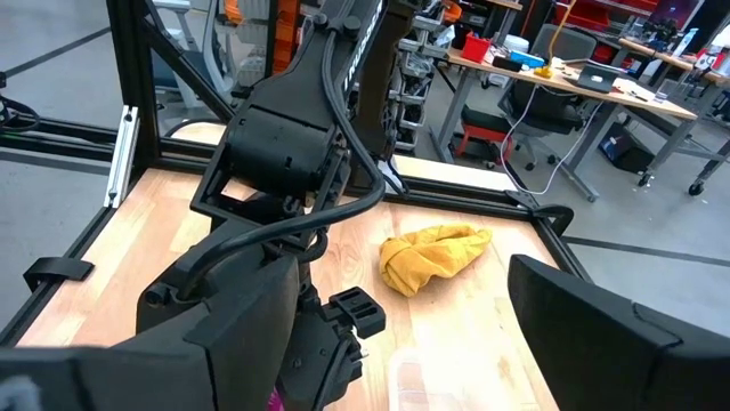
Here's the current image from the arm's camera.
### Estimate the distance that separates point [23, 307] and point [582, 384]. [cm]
around 51.7cm

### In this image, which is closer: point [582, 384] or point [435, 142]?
point [582, 384]

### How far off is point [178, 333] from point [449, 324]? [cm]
around 48.1cm

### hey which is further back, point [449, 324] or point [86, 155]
point [86, 155]

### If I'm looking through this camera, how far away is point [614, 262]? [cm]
around 228.7cm

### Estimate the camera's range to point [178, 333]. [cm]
around 6.2cm

